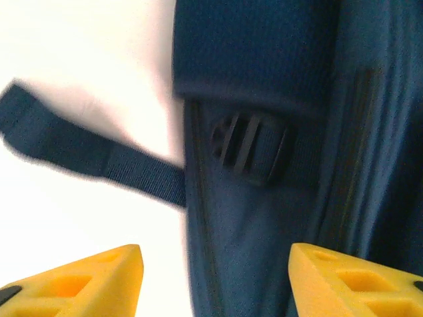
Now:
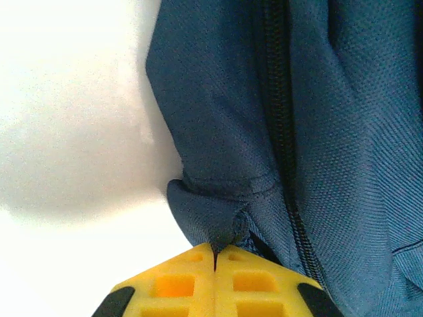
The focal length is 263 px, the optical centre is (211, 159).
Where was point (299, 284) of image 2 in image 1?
on the gripper
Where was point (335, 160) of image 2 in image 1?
out of view
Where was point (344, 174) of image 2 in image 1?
out of view
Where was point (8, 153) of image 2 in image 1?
out of view
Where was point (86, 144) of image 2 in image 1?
out of view
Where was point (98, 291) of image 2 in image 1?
out of view
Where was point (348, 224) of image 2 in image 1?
out of view
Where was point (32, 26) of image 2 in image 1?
out of view
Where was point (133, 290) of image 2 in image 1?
on the gripper
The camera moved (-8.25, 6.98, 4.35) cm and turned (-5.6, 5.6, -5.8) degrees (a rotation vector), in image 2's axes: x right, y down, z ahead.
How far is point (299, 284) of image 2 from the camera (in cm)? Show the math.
In image 1: it moves with the camera, so can't triangulate
Depth ≈ 6.3 cm
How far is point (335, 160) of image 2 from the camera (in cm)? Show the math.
In image 1: out of view, so can't triangulate
Depth ≈ 8.5 cm
